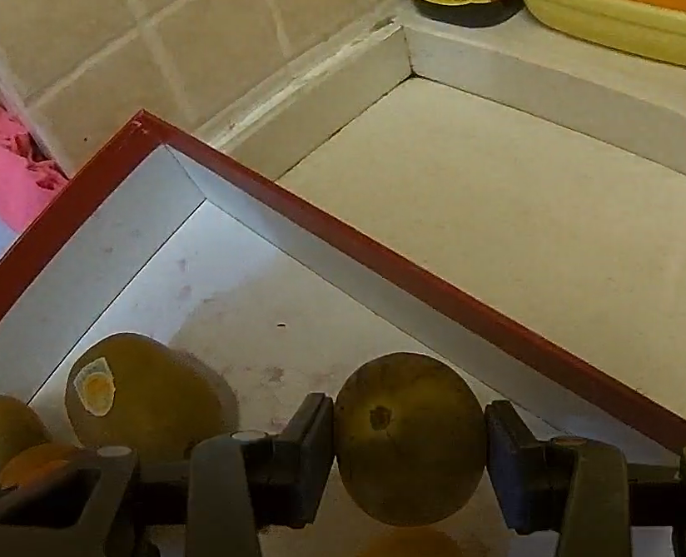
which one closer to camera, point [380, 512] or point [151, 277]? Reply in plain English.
Looks like point [380, 512].

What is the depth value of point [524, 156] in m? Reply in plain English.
0.36 m or so.

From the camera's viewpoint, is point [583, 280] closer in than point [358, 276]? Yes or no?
No

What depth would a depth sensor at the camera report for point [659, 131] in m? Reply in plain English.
About 0.31 m from the camera.

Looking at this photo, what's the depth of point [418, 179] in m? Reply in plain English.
0.37 m.

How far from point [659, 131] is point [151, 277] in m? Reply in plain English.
~0.29 m

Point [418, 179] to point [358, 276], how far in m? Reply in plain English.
Straight line: 0.16 m.

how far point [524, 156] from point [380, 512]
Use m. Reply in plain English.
About 0.28 m apart.

